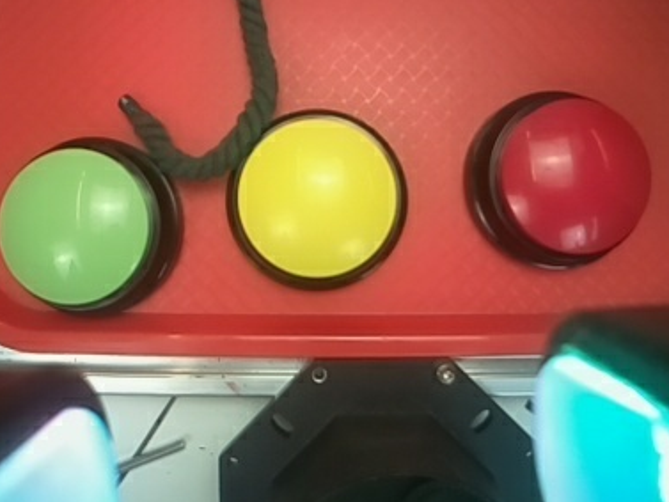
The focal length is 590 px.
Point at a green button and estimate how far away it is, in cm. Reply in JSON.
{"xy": [78, 227], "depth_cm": 24.2}
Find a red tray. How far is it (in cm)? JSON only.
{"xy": [503, 7], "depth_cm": 29.9}
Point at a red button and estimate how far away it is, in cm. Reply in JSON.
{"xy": [572, 176], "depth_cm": 25.3}
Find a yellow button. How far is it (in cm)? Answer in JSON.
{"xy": [316, 197], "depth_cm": 25.1}
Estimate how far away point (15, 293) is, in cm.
28.0
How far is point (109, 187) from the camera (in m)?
0.245
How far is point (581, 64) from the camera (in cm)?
29.8
